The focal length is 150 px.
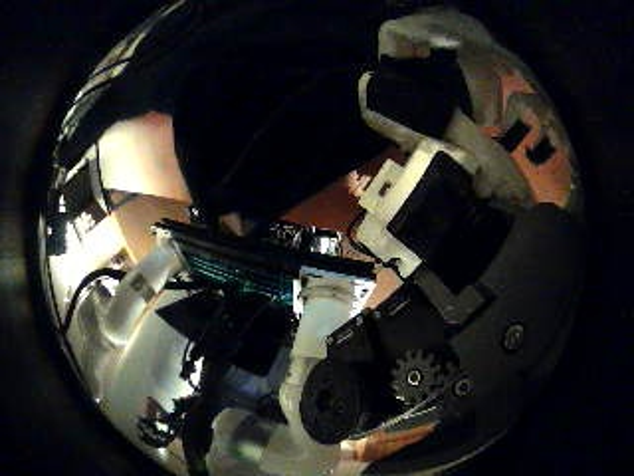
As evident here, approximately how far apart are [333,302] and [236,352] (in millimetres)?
249

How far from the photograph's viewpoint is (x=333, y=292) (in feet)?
0.81

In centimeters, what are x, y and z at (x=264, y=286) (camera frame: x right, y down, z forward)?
(-10.3, 11.4, 30.8)

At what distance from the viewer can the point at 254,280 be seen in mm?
305

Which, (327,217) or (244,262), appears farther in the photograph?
(244,262)

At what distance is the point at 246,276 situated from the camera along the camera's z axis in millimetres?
305

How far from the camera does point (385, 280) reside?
1193 millimetres

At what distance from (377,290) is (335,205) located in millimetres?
1413

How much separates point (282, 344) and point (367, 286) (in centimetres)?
27.2

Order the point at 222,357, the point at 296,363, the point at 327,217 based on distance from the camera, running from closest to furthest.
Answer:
1. the point at 327,217
2. the point at 296,363
3. the point at 222,357

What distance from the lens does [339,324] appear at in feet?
0.69

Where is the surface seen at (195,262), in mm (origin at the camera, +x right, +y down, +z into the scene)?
(-315, 78, 336)

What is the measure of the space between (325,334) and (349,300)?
0.255 ft

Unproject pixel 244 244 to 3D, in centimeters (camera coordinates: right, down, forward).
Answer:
(-13.1, 2.1, 27.8)

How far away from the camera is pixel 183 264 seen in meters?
0.34

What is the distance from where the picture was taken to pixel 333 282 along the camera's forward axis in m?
0.24

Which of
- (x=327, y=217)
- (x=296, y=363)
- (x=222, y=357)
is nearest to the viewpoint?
(x=327, y=217)

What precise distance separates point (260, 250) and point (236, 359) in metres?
0.24

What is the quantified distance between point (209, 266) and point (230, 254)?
0.11 m

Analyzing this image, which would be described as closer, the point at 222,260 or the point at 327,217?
the point at 327,217

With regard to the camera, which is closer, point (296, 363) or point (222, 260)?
point (296, 363)

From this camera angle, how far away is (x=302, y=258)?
258 millimetres

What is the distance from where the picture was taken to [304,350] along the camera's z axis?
7.03 inches
